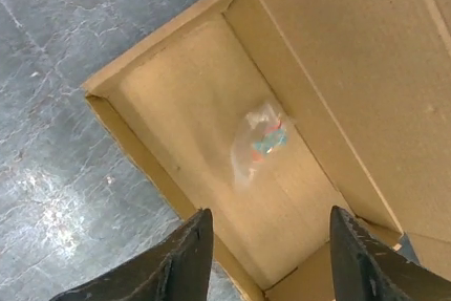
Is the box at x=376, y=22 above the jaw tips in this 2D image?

Yes

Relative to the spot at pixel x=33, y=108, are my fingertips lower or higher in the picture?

Lower

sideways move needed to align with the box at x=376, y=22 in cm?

4.2 cm to the right

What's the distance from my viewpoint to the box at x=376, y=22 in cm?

Approximately 15.9 cm

